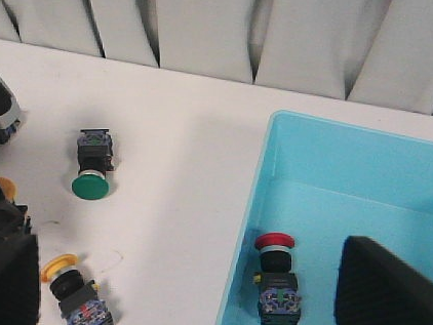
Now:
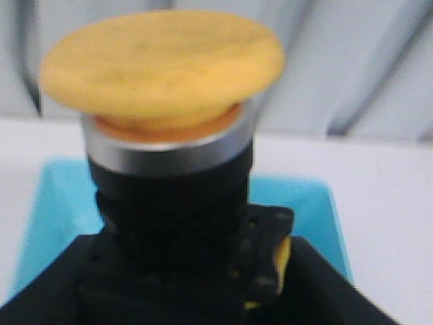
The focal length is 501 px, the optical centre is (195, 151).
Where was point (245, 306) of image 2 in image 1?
on the gripper
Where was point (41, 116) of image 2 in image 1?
[254, 82]
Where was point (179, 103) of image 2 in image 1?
out of view
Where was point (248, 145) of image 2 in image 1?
moved
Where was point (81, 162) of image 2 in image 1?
[301, 114]
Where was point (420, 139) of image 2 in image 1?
out of view
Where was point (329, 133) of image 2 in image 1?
out of view
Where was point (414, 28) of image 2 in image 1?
out of view
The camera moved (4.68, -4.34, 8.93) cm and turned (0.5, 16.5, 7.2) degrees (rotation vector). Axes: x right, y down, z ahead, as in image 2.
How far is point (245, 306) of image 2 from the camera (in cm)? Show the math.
Match in image 1: it moves with the camera, so can't triangulate
Estimated depth ≈ 8.5 cm
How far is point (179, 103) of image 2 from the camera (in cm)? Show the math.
Match in image 1: out of view, so can't triangulate
Estimated depth ≈ 7.8 cm
